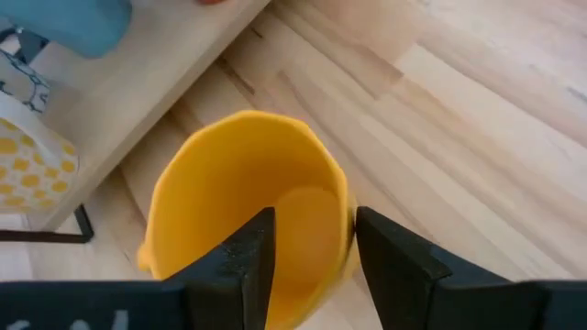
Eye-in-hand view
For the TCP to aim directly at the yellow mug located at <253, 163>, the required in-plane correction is 3 centimeters left and 0 centimeters up.
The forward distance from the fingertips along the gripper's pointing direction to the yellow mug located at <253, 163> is 5 centimeters.
